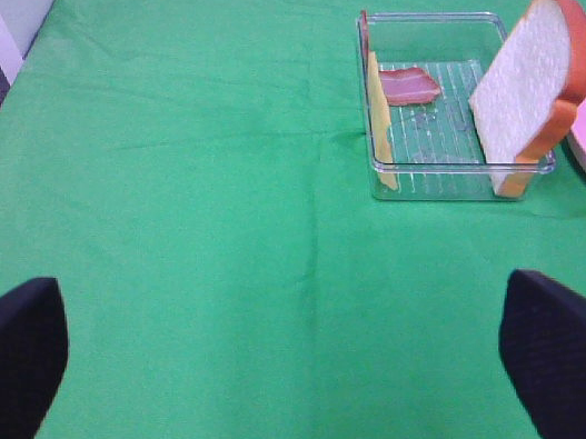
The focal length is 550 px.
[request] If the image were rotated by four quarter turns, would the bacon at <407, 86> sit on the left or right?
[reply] Right
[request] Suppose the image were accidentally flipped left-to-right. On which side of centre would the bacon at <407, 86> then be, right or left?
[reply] Left
